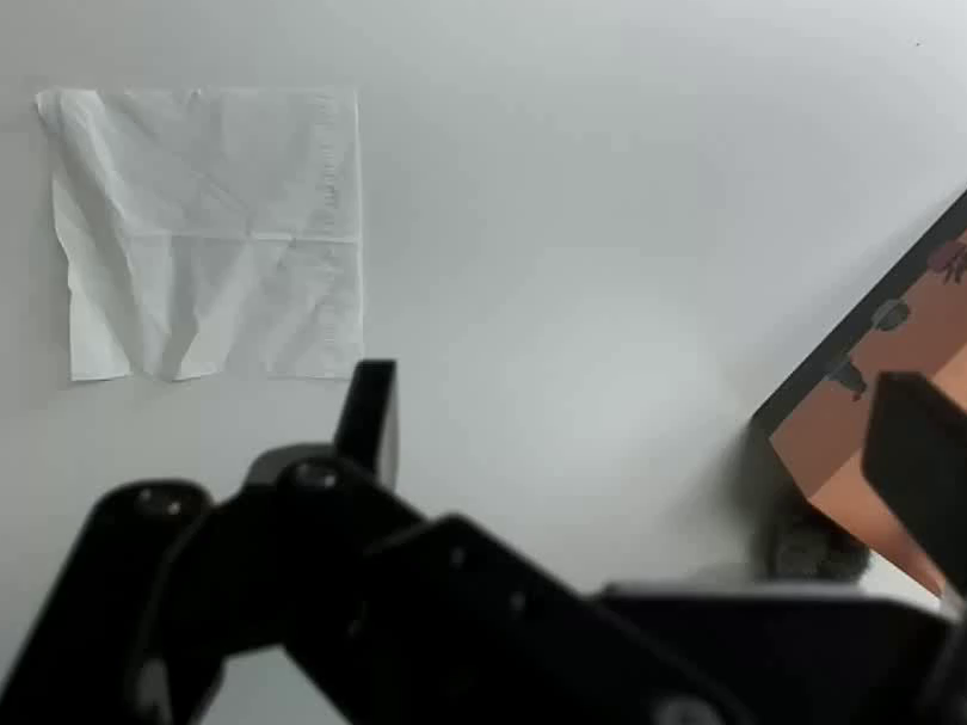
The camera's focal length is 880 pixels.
how wide the white tissue at (x=205, y=173) is?
(A) 0.127 m (B) 0.214 m
B
How far back from the lens is the white tissue at (x=205, y=173)?
(A) 0.333 m (B) 0.604 m
B
